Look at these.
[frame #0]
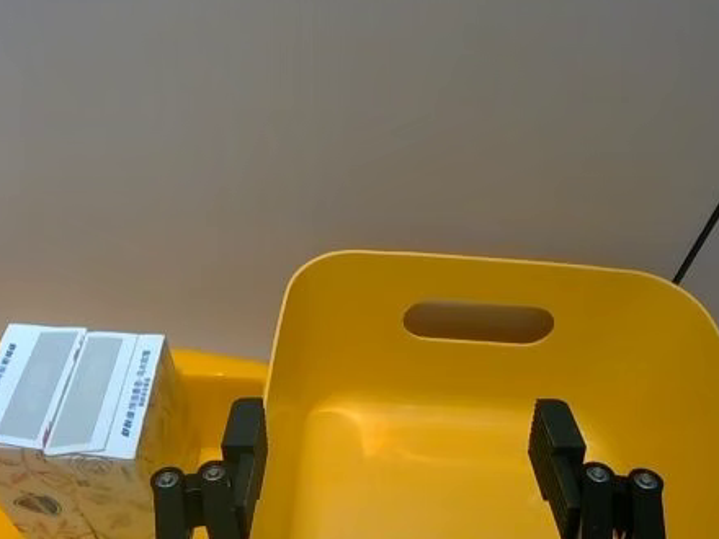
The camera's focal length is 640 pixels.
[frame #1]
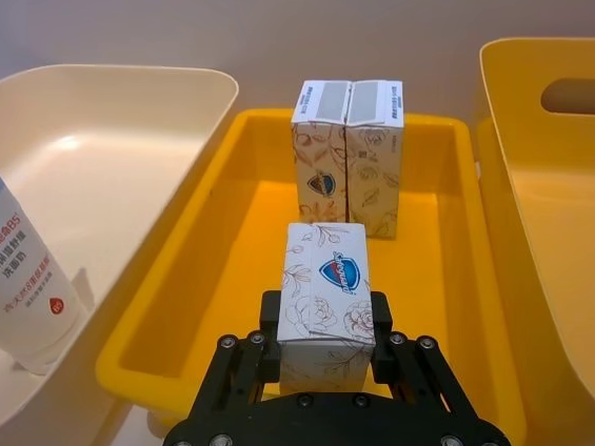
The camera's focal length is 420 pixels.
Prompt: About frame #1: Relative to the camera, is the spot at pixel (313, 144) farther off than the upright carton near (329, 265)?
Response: yes

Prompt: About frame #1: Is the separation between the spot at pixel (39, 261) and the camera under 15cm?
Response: no

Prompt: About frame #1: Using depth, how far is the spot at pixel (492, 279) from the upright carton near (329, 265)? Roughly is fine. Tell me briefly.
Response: Roughly 9cm in a straight line.

